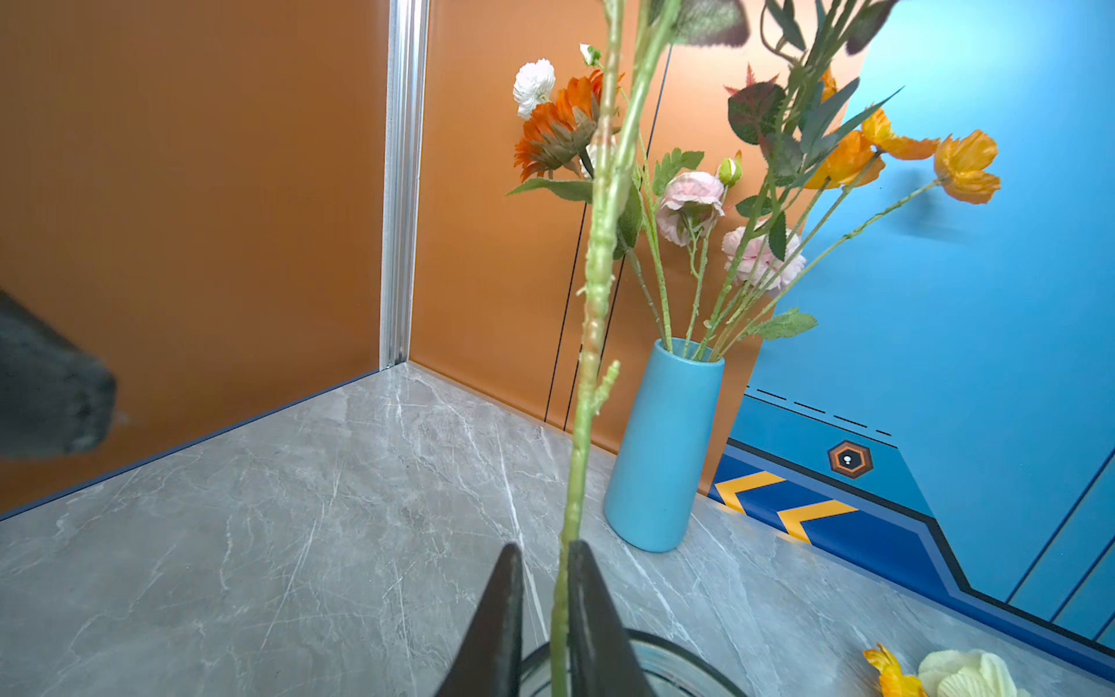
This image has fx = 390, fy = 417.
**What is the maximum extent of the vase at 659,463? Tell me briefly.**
close to 8.6 inches

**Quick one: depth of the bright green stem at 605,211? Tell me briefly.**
Looks like 4.2 inches.

